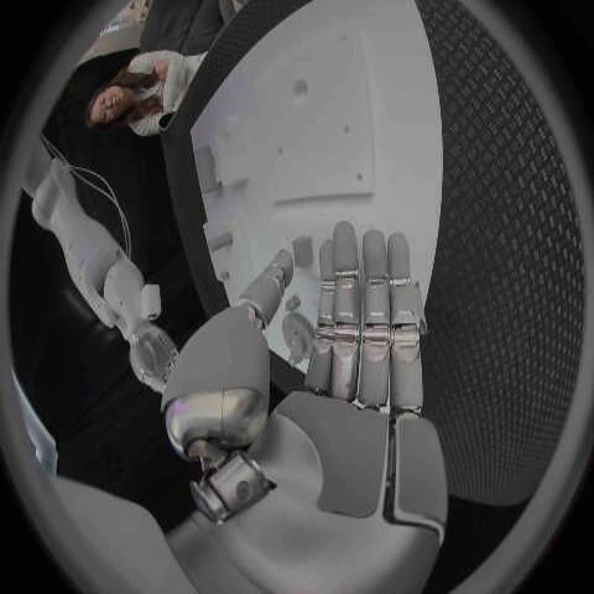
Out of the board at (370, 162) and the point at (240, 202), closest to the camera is the board at (370, 162).
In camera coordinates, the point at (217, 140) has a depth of eighteen centimetres.
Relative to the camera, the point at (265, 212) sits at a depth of nineteen centimetres.
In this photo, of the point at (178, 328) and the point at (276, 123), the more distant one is the point at (178, 328).
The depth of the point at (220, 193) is twenty-four centimetres.
